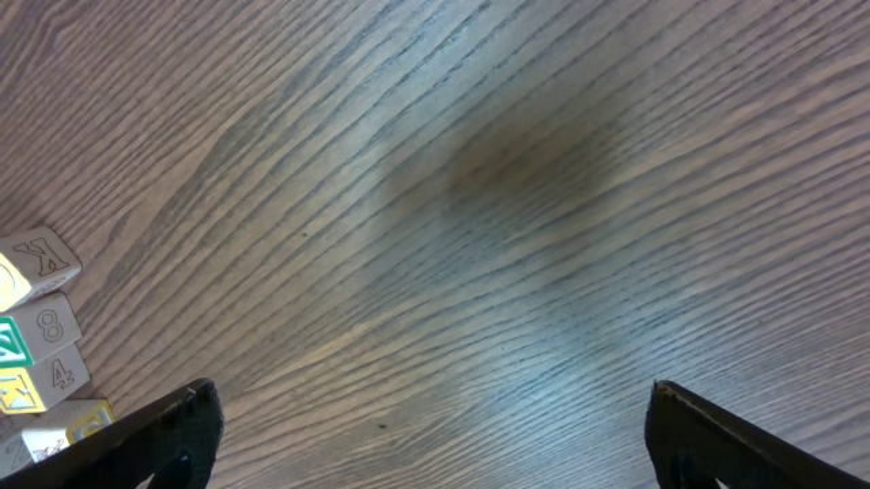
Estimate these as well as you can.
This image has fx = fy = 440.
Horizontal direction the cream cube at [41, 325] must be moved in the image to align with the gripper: right.
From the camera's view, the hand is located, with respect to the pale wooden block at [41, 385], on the right.
